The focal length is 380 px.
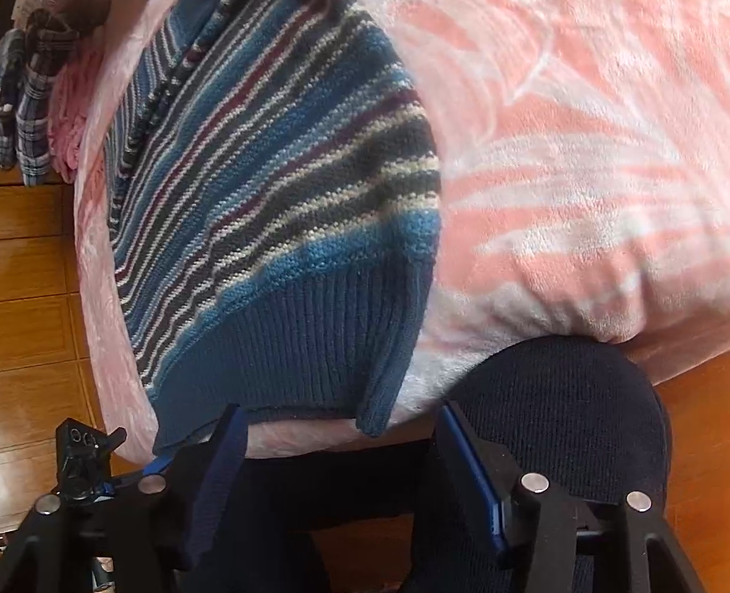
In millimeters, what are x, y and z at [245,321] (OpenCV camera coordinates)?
(-88, 18, 269)

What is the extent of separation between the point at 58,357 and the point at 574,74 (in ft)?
7.207

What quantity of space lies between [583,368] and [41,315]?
224.4 centimetres

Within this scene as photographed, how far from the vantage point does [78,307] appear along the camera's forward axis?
5.442 feet

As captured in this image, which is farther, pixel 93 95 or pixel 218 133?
pixel 93 95

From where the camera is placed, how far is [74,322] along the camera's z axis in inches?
63.63

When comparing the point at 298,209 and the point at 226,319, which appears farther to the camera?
the point at 226,319

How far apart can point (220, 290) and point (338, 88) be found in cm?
18.0

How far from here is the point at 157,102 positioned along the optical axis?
34.8 cm

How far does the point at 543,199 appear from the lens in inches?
5.25

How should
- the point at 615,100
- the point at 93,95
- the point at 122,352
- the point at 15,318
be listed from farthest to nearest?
the point at 15,318
the point at 93,95
the point at 122,352
the point at 615,100

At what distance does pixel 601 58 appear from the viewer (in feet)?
0.360

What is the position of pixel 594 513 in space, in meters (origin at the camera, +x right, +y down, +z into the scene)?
(0.057, 0.052, 0.068)

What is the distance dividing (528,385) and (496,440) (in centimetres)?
2.6

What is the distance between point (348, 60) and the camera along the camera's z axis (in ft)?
0.613

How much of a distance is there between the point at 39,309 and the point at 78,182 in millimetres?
1206

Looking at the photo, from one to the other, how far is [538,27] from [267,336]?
241 mm

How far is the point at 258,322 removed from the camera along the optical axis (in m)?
0.256

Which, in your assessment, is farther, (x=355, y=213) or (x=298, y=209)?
(x=298, y=209)

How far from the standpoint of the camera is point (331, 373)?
20.7 centimetres

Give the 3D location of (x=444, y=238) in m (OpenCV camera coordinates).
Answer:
(0.034, -0.025, 0.160)

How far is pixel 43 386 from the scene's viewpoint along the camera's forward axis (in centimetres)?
136.0

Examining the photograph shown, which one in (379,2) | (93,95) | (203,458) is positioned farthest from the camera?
(93,95)
